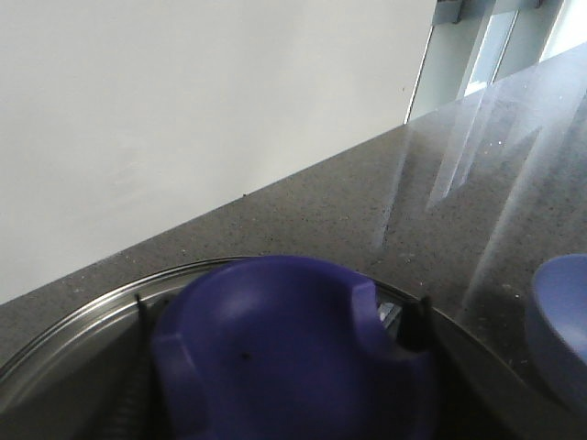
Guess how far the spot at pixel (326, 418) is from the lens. Roughly 8.8 centimetres.
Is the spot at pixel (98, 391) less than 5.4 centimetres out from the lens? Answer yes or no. no
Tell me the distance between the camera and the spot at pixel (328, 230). Estimated at 46.0 centimetres.
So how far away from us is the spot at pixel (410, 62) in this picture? Somewhere near 62.9 centimetres.
